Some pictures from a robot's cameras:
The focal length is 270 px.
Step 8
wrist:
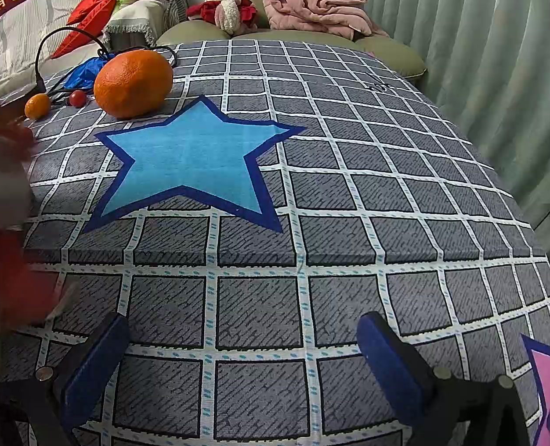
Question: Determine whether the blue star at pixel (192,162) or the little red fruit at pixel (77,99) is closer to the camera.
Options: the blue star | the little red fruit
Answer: the blue star

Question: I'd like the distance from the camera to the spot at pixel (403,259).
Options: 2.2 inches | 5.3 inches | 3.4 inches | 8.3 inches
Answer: 5.3 inches

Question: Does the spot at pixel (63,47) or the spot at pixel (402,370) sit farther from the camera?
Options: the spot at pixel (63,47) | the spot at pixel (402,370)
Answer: the spot at pixel (63,47)

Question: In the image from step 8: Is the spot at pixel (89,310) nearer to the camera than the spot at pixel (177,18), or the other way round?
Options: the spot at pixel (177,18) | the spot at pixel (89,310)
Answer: the spot at pixel (89,310)

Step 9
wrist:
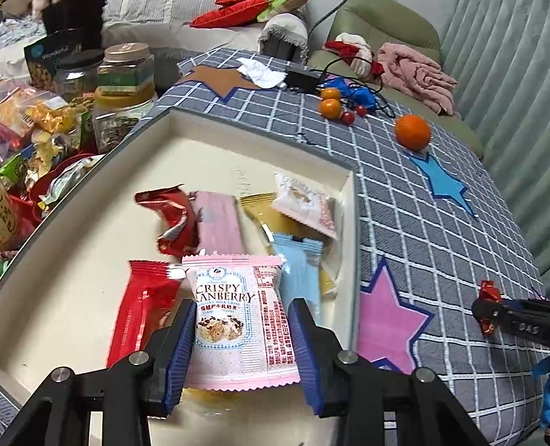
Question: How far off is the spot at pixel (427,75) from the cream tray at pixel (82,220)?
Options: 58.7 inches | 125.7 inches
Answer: 58.7 inches

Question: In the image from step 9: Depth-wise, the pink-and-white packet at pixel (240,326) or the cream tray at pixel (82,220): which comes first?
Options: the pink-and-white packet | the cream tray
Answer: the pink-and-white packet

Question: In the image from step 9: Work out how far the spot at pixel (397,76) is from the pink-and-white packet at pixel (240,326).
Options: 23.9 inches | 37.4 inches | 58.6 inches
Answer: 58.6 inches

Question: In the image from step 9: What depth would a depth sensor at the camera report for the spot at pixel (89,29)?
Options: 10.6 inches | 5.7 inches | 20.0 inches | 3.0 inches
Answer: 20.0 inches

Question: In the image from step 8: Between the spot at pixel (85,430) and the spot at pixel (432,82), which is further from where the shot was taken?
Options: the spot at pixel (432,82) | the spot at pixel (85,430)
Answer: the spot at pixel (432,82)

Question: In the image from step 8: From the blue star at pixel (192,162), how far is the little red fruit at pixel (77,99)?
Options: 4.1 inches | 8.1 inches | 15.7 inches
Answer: 8.1 inches

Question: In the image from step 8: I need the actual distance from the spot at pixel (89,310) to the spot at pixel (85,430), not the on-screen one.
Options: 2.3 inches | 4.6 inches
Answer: 2.3 inches

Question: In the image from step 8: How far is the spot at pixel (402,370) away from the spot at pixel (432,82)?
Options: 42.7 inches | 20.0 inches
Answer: 42.7 inches

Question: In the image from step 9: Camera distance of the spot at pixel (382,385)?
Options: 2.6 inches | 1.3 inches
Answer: 2.6 inches

